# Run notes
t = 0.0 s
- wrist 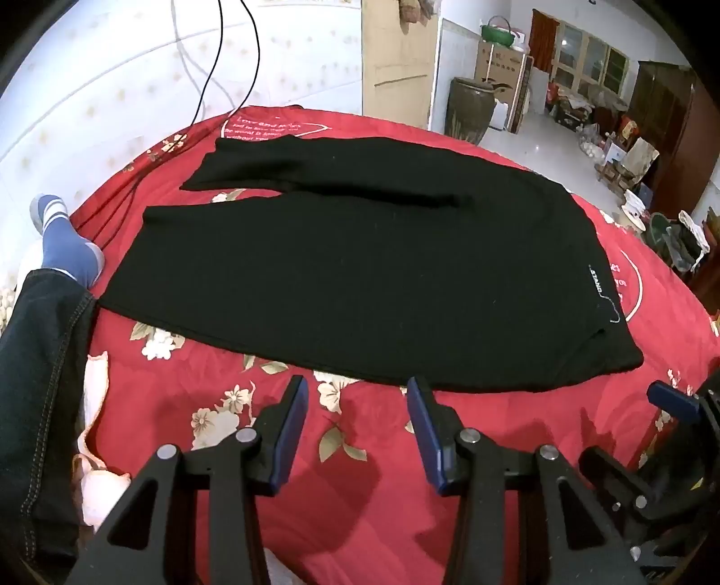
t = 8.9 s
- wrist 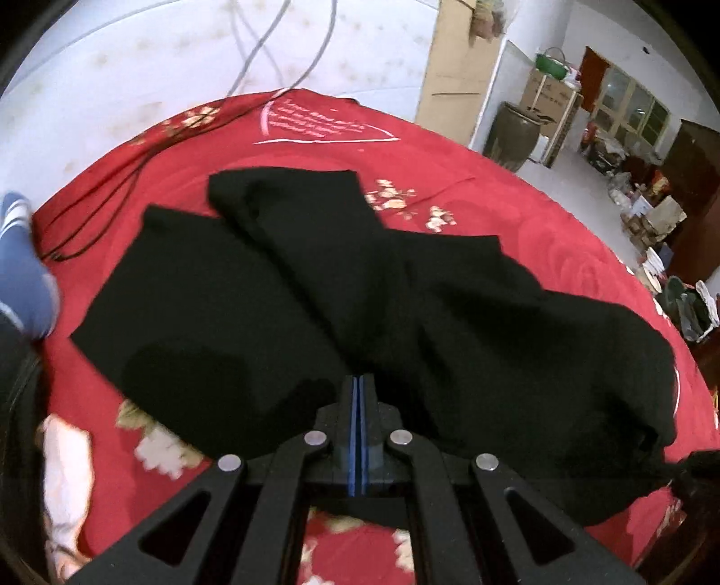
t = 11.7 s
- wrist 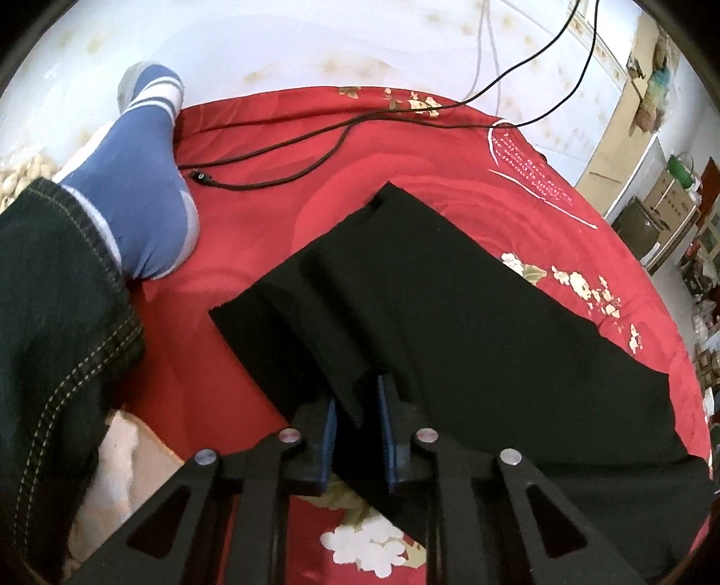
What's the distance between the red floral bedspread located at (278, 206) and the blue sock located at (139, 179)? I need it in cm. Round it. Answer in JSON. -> {"estimate_cm": 10}
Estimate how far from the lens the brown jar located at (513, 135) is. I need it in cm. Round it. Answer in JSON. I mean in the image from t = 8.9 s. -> {"estimate_cm": 130}
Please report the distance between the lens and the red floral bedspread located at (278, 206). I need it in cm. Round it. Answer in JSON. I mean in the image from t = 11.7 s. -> {"estimate_cm": 18}
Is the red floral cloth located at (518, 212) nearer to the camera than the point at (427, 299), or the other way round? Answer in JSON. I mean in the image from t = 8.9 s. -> {"estimate": "point at (427, 299)"}
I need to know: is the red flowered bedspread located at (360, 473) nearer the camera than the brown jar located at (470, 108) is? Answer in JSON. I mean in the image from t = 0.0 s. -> {"estimate": true}
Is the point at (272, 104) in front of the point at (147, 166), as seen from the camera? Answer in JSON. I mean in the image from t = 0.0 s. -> {"estimate": false}
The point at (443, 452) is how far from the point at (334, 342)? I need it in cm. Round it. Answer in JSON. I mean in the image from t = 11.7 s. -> {"estimate_cm": 7}
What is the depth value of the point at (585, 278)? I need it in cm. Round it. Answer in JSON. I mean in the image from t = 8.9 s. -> {"estimate_cm": 23}
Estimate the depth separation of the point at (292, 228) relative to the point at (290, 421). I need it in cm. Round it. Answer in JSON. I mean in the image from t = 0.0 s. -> {"estimate_cm": 17}
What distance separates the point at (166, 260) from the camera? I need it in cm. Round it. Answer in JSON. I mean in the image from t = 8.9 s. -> {"estimate_cm": 18}
